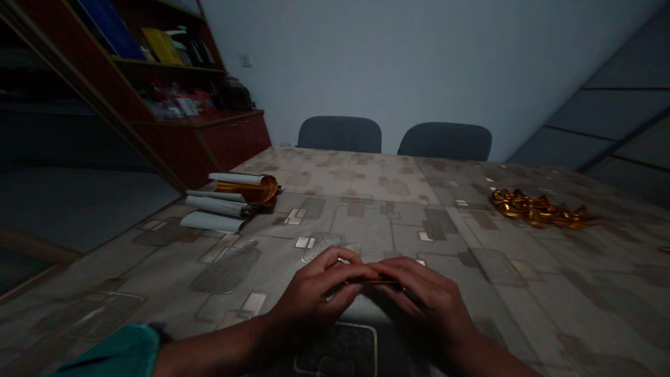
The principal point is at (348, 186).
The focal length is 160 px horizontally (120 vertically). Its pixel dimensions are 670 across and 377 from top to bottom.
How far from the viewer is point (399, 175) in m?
0.571

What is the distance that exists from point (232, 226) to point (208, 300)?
0.493 ft

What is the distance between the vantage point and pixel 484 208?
1.426 feet

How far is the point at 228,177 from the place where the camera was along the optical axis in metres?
0.371

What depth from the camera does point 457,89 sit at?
1109mm

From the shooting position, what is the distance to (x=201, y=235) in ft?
1.028

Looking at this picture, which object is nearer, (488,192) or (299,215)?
(299,215)

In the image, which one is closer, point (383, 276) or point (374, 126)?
point (383, 276)

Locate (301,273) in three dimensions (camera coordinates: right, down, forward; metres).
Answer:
(-0.052, 0.128, 0.182)

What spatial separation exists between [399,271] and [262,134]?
177.2cm

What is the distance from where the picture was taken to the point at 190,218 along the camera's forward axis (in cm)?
33.4

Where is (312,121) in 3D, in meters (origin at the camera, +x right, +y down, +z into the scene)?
(-0.161, -0.387, 0.739)

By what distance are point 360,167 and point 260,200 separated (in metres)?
0.359

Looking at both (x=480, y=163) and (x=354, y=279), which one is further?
(x=480, y=163)

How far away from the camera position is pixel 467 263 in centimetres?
29.2

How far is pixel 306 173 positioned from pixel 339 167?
12.4 centimetres

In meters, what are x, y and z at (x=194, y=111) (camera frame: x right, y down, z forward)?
(-1.084, -0.703, 1.167)

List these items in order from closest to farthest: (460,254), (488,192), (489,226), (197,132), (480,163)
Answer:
(460,254) < (489,226) < (488,192) < (480,163) < (197,132)

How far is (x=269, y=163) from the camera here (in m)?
0.602

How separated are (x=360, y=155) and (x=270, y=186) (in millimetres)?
442

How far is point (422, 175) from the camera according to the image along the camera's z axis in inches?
22.68

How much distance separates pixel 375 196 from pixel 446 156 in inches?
19.47

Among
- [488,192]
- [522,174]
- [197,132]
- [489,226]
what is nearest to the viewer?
[489,226]
